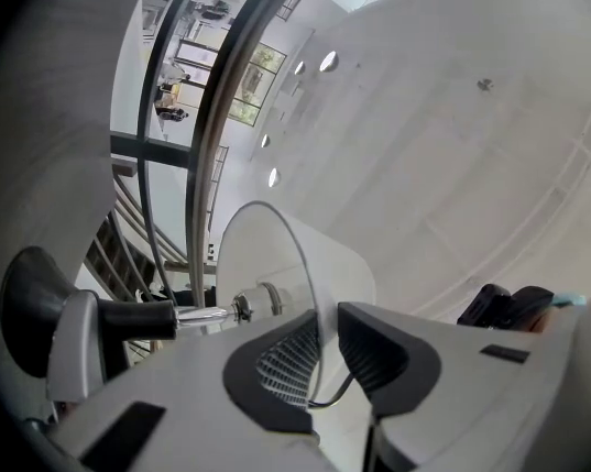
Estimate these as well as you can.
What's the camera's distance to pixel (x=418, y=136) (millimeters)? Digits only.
1888
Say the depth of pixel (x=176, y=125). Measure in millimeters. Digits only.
3378
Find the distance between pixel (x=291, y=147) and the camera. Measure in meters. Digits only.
4.850
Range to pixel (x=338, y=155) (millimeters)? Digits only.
3419
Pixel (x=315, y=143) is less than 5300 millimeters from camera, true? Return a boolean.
True
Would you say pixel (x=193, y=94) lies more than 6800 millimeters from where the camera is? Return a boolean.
False
